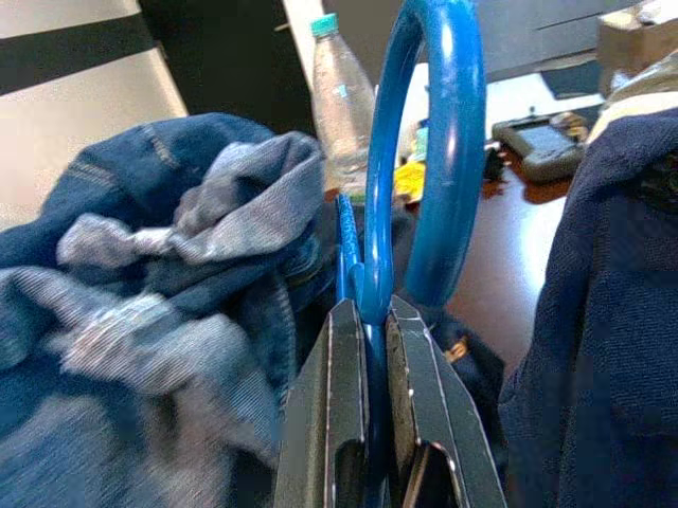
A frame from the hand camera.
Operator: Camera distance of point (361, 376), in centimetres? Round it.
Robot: 8 centimetres
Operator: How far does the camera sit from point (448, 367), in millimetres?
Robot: 78 millimetres
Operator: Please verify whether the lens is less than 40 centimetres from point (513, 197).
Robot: no
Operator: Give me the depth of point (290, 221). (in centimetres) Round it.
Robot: 17 centimetres
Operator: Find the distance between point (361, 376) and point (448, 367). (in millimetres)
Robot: 16 millimetres
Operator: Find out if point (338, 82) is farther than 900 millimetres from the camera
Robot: no
